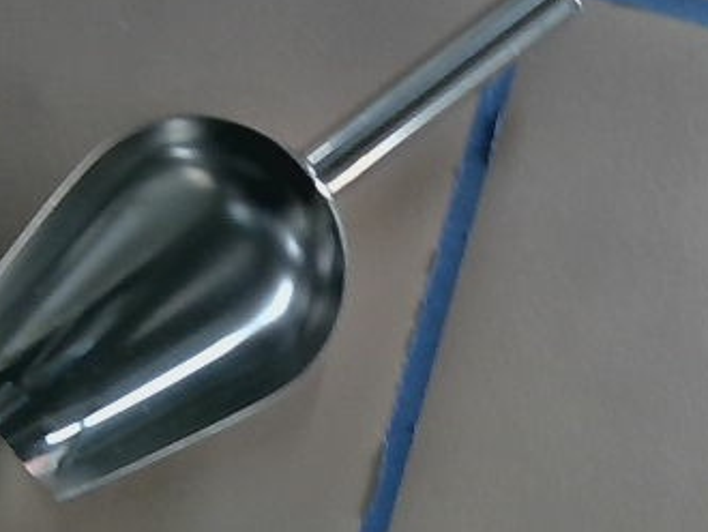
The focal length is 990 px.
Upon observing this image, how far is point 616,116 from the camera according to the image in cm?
35.7

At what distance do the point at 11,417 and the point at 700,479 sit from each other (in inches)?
9.60

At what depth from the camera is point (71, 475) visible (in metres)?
0.332

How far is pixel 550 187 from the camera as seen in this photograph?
0.356 metres

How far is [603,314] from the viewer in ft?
1.168

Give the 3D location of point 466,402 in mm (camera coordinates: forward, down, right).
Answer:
(354, 49, 40)

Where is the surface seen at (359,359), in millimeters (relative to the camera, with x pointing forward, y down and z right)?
(354, 33, 2)

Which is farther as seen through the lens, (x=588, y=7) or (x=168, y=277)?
(x=588, y=7)

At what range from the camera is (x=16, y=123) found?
1.153ft

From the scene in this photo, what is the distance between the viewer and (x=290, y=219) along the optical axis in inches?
12.57

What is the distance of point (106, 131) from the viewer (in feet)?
1.155

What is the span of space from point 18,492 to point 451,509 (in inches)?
6.15

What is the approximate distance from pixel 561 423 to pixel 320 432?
0.086 meters

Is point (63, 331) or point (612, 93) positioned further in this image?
point (612, 93)

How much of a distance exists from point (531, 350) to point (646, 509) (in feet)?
0.234

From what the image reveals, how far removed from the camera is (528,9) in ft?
0.990

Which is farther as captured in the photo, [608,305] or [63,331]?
[608,305]

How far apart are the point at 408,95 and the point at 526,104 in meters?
0.066

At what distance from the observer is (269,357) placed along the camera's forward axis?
0.325 meters

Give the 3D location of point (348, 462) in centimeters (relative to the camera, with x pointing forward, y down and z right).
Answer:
(35.3, 7.1, -0.2)

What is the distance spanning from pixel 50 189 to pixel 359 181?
11.0cm
